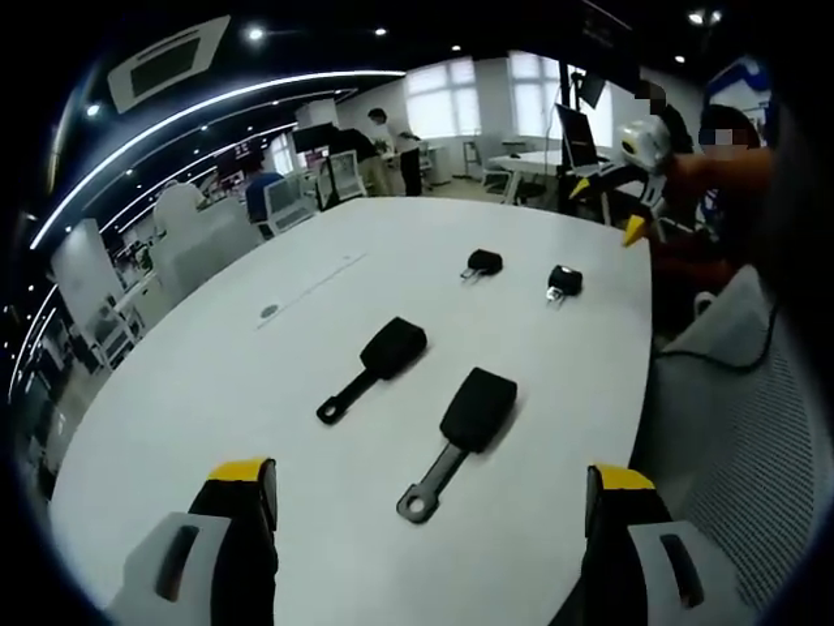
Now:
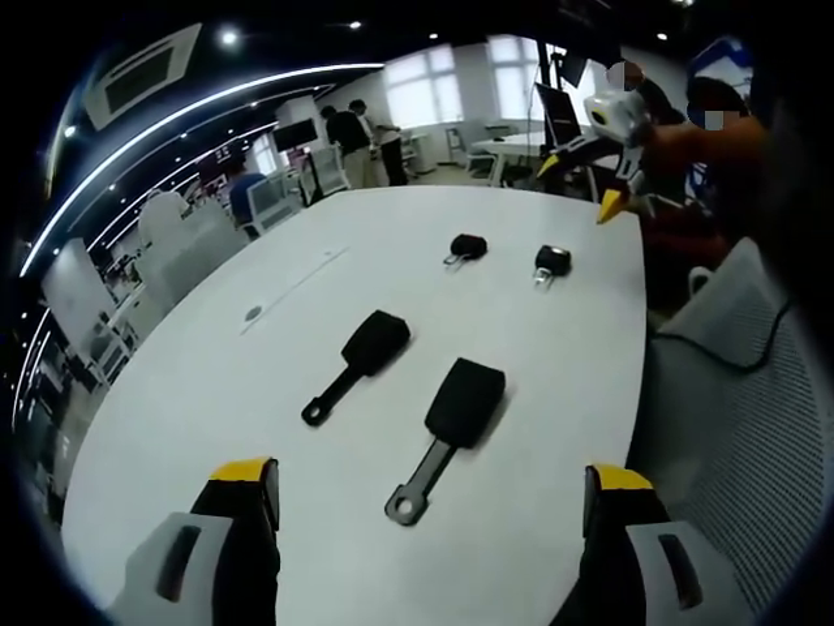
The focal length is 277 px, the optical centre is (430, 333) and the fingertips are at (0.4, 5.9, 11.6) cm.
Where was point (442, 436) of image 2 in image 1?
[455, 440]
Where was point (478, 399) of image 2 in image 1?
[491, 407]
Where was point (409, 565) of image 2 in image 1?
[416, 563]
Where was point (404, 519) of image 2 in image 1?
[415, 517]
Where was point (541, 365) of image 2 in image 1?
[550, 378]
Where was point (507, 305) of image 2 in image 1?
[520, 320]
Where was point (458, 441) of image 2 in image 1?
[470, 445]
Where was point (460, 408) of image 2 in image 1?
[473, 415]
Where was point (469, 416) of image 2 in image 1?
[482, 422]
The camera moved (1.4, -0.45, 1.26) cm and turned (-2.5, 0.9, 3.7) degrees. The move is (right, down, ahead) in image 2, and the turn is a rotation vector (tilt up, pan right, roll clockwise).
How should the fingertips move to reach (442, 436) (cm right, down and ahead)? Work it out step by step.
Match in image 1: (455, 440)
Lens distortion: too large to triangulate
Depth ~ 21.7 cm
Right of the camera ~ 1.0 cm
Down from the camera ~ 8.4 cm
From the fingertips = (right, down, depth) - fingertips = (1.0, 8.4, 21.7) - (0.4, 5.9, 11.6) = (0.6, 2.5, 10.1) cm
Between the fingers? no
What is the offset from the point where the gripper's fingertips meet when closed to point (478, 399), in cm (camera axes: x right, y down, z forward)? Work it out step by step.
Match in image 1: (491, 407)
Lens distortion: too large to triangulate
Depth ~ 21.7 cm
Right of the camera ~ 3.9 cm
Down from the camera ~ 5.3 cm
From the fingertips = (right, down, depth) - fingertips = (3.9, 5.3, 21.7) - (0.4, 5.9, 11.6) = (3.5, -0.6, 10.1) cm
Between the fingers? no
